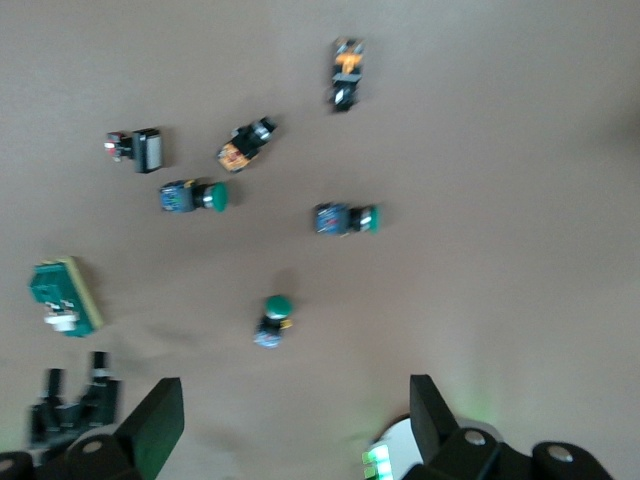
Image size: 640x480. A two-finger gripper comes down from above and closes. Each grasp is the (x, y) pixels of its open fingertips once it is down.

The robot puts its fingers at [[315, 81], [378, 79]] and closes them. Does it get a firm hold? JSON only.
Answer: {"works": true}

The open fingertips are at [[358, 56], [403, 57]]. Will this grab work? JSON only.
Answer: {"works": false, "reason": "finger_hits_object"}

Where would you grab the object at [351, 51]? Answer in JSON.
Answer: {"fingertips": [[324, 77], [368, 78]]}

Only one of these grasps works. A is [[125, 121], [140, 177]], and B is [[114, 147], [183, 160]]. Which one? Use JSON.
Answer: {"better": "A", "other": "finger_hits_object"}

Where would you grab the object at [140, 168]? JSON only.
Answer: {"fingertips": [[121, 122], [157, 177]]}

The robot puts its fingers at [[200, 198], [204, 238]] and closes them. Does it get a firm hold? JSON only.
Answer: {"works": false, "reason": "finger_hits_object"}

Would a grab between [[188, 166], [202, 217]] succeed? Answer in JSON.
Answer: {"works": true}

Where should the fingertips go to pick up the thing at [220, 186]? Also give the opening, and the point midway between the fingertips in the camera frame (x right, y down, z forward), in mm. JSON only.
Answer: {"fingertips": [[193, 171], [199, 214]], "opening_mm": 58, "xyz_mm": [-164, -63, 503]}

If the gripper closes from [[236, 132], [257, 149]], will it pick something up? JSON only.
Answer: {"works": false, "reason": "too_narrow"}

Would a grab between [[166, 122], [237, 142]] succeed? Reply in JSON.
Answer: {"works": false, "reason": "finger_hits_object"}

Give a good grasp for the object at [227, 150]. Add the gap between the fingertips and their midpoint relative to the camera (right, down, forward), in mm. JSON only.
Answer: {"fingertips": [[228, 123], [264, 158]], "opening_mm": 59, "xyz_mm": [-93, -123, 474]}

